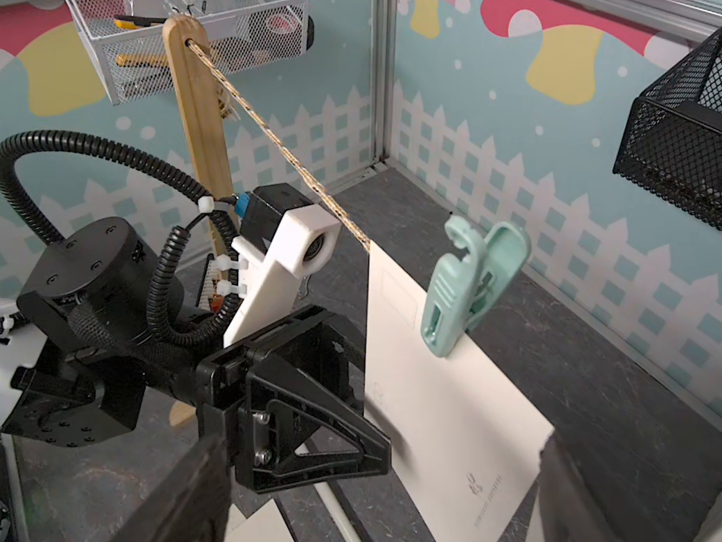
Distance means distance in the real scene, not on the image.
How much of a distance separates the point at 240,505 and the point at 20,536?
0.225m

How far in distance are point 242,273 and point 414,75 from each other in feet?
2.236

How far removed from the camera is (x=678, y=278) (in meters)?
0.603

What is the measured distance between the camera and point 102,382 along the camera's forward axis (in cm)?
32.2

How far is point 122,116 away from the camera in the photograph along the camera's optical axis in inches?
25.89

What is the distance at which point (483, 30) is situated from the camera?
673 mm

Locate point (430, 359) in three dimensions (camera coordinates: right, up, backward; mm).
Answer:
(28, -31, -190)

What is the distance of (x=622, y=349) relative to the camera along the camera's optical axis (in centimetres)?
70.8

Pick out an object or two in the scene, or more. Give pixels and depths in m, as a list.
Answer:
- mint clothespin [473,288]: 0.150 m

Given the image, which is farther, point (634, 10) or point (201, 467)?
point (634, 10)

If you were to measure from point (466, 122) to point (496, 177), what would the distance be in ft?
0.339

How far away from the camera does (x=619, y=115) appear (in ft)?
1.858

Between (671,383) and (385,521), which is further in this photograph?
(671,383)

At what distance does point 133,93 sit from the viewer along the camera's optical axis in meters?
0.517

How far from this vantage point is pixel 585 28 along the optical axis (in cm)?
54.8

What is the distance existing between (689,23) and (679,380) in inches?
18.09

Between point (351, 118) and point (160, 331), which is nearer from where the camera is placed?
point (160, 331)

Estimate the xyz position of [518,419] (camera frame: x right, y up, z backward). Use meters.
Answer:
(0.052, -0.044, -0.157)
